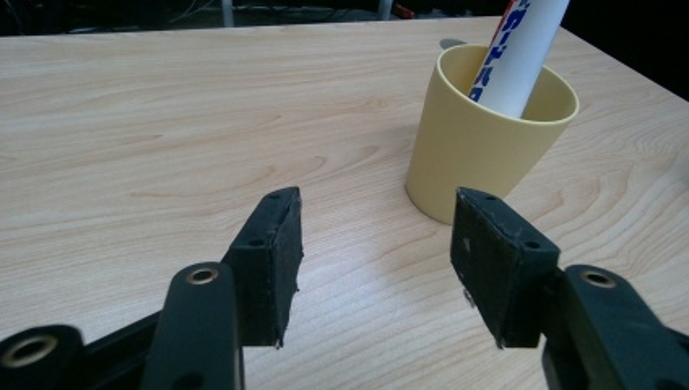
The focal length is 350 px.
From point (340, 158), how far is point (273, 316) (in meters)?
0.221

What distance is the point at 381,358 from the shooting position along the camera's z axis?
19.1 cm

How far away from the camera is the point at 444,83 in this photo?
19.7 cm

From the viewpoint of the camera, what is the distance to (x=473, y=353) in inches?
7.88

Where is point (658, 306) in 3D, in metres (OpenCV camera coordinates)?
(0.215, 0.076, 0.240)

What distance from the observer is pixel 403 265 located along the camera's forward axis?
0.761ft

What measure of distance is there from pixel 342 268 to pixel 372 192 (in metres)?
0.072

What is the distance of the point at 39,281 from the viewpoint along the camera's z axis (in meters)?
0.190

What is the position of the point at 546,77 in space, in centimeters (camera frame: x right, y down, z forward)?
(13.2, -7.7, 22.8)

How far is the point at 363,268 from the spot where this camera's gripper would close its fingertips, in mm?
119

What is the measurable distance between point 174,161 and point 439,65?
19.7cm

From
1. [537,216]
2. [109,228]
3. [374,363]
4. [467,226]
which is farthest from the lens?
[537,216]

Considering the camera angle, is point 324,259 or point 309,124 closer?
point 324,259

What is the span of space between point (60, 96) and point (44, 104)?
1.4cm

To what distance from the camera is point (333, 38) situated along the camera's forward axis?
0.430 meters

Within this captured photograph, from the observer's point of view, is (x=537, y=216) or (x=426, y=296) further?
(x=537, y=216)

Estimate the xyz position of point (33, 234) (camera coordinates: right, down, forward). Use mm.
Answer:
(-184, 23, 207)

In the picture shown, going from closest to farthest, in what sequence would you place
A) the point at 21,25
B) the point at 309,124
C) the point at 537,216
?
the point at 537,216 → the point at 309,124 → the point at 21,25

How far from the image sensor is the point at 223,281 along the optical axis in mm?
65

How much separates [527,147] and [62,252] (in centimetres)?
27.1

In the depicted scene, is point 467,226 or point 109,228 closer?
point 467,226

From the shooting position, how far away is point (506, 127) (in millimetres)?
184

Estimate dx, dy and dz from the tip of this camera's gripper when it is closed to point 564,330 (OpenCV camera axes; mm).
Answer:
(32, 18, -48)

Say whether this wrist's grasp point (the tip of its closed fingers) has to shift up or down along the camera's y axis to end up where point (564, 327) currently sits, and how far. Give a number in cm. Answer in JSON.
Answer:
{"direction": "down", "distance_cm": 1.7}

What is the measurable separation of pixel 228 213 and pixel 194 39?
0.244 meters

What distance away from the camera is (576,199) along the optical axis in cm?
30.1

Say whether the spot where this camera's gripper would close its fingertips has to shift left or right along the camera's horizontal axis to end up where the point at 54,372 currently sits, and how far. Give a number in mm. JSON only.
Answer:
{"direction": "left", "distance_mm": 50}
